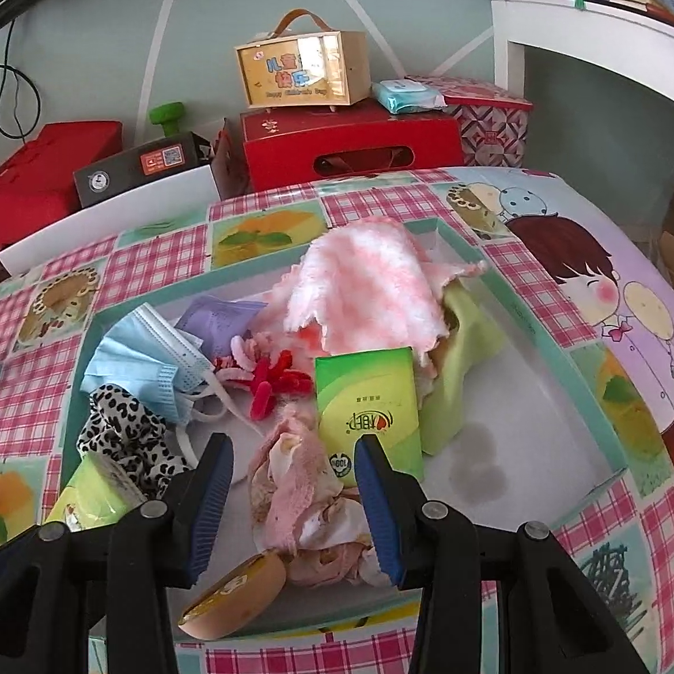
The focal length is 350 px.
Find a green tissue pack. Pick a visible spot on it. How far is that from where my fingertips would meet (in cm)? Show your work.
Where the fingertips would meet: pixel (292, 447), depth ≈ 12.9 cm
Green tissue pack: pixel (364, 392), depth ≈ 15.8 cm
Forward = object depth − fingertip depth = 15.8 − 12.9 = 2.9 cm
Right of the fingertips ≈ 3.3 cm
Down from the fingertips ≈ -1.7 cm
Total distance = √(forward² + right² + down²) = √(2.9² + 3.3² + (-1.7)²) = 4.7 cm
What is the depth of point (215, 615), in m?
0.100
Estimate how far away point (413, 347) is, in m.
0.162
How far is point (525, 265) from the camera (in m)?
0.251
